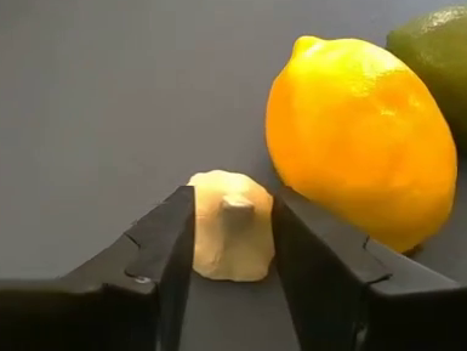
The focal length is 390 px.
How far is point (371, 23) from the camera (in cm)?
18.3
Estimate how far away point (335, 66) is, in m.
0.110
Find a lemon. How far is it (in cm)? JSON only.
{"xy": [363, 152], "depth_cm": 10.0}
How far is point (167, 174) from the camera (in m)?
0.146
